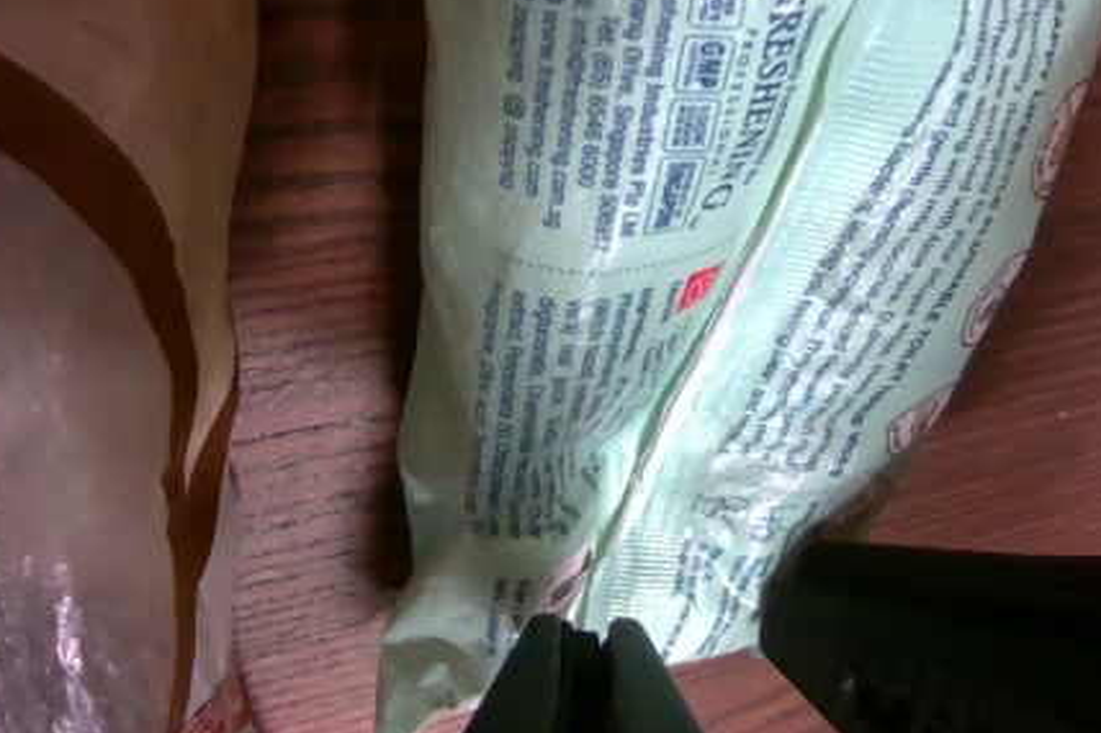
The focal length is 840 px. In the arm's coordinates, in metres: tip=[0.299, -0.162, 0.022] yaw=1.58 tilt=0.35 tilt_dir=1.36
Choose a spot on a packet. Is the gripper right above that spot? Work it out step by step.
Packet: at (693, 351)
Going straight down, the gripper lands at: (548, 593)
Offset right in the picture ~ 0.018 m
Offset up in the picture ~ 0.031 m
Picture right, in the arm's axes = (cos(yaw), sin(yaw)) = (cos(1.58), sin(1.58)) = (-0.009, 1.000)
Picture up, in the arm's axes = (-sin(yaw), cos(yaw)) = (-1.000, -0.009)
Move = offset right * picture right + offset up * picture up = 0.018 * (-0.009, 1.000) + 0.031 * (-1.000, -0.009) = (-0.031, 0.018) m
New position = tip + move = (0.299, -0.162) + (-0.031, 0.018) = (0.268, -0.144) m
Distance to move = sqrt((-0.031)**2 + 0.018**2) = 0.036 m
Lined up (within 0.02 m)? 0.036 >= 0.02, so no
